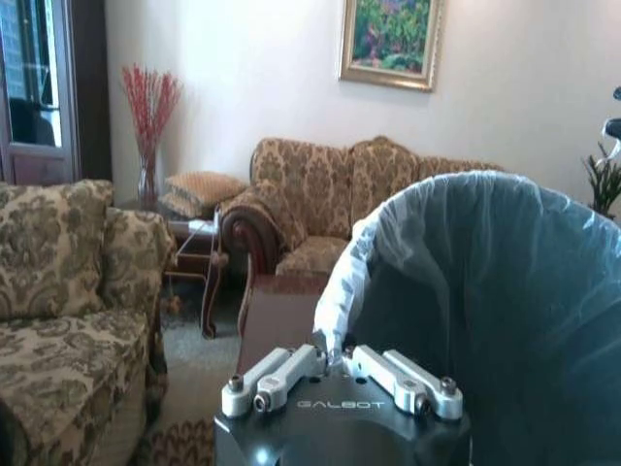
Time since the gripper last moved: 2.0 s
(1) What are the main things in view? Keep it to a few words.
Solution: Sofas, cushions, side table, picture, vase, lined bin, gripper
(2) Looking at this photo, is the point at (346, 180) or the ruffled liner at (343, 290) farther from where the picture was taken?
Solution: point at (346, 180)
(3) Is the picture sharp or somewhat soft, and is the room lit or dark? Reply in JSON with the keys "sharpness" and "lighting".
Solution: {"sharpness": "somewhat soft", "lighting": "lit"}
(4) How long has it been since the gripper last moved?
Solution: It has been 2.0 s since the gripper last moved.
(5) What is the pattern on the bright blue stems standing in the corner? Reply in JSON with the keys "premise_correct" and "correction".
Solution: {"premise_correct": false, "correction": "The stems standing in the corner are red, not blue."}
